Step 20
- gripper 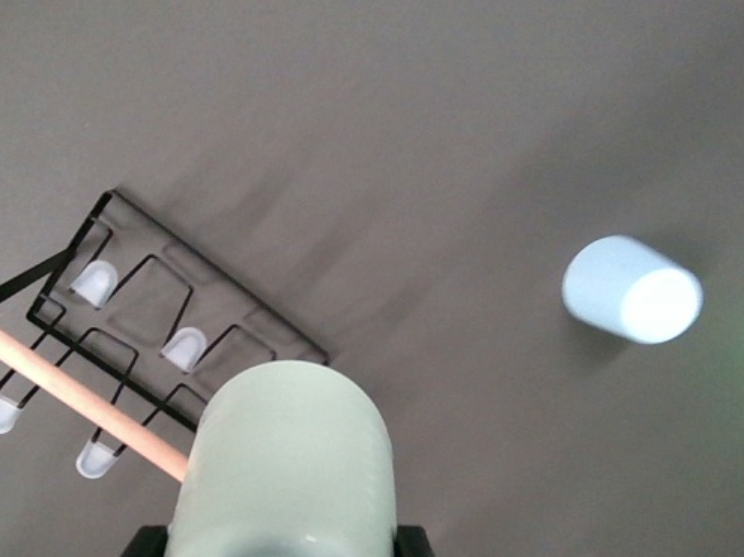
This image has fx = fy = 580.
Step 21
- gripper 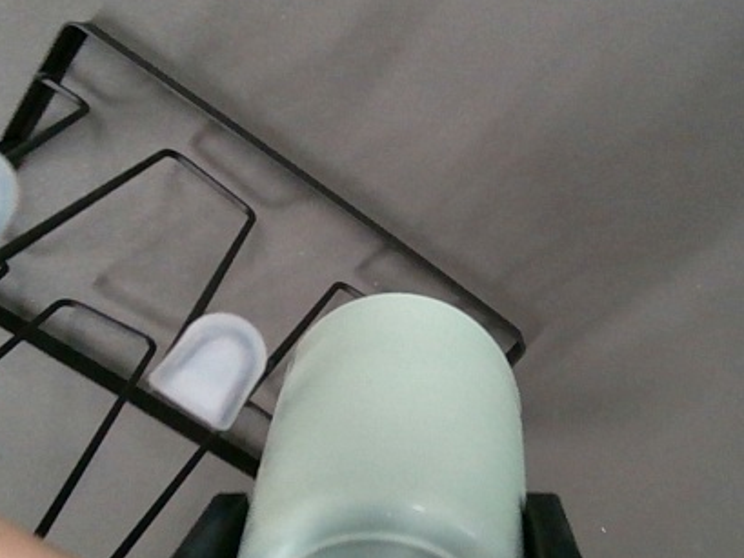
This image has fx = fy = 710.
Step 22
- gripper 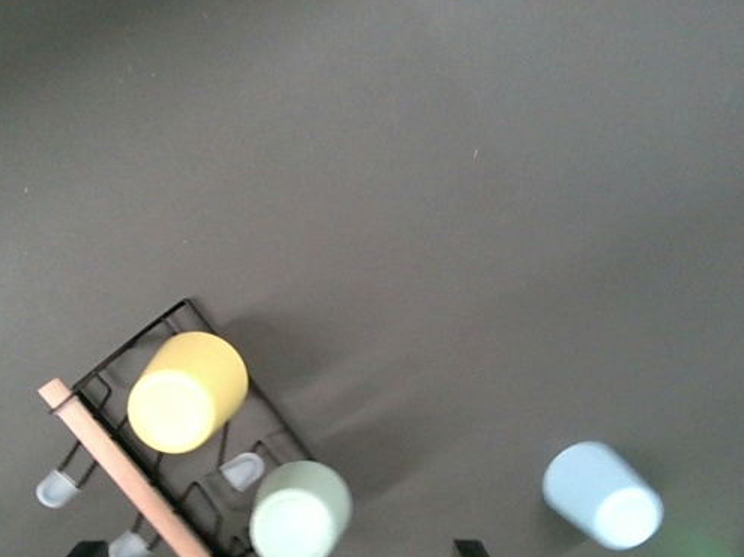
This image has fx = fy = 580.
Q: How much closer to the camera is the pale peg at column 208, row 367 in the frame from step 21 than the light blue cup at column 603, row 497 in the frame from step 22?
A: 0.338 m
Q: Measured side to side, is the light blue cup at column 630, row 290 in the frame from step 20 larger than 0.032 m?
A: yes
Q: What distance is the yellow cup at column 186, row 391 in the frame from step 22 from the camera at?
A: 0.368 m
